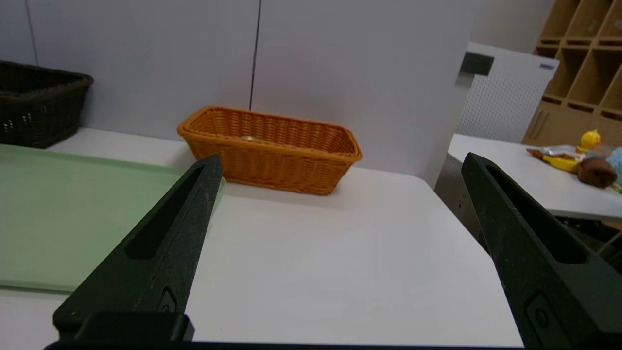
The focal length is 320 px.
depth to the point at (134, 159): 21 in.
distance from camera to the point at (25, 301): 11 in.
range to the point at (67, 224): 14 in.
